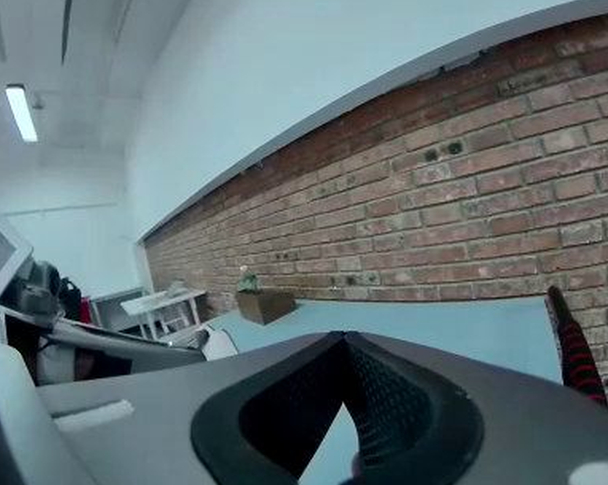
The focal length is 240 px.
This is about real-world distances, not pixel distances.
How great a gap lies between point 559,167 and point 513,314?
0.378 m

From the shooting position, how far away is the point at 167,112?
1712mm

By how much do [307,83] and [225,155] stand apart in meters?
0.585

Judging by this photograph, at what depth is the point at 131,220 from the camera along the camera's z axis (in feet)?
12.316

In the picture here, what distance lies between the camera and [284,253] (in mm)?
1128

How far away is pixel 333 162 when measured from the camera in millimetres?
834

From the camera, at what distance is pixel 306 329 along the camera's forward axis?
0.750 metres

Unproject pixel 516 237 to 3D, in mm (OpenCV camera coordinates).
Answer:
(536, 0, 469)

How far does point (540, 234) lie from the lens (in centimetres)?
42.3

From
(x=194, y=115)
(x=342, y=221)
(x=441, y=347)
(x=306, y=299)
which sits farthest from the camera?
(x=194, y=115)

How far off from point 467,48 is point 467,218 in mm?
450

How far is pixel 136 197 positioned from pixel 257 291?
3196 mm

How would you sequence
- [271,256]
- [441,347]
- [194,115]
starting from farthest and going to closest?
[194,115] > [271,256] > [441,347]

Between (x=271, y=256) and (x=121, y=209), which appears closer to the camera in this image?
(x=271, y=256)

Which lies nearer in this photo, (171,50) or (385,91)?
(385,91)

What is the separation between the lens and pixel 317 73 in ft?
2.126

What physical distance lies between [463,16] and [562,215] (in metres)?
0.539

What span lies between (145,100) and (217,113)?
213.7 cm

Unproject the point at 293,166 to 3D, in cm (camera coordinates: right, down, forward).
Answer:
(-4.9, -32.0, 98.0)

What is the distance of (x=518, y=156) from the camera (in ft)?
1.396

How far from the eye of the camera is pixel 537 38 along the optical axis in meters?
0.298

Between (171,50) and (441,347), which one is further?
(171,50)

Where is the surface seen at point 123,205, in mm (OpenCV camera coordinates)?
(-3172, -564, 3765)
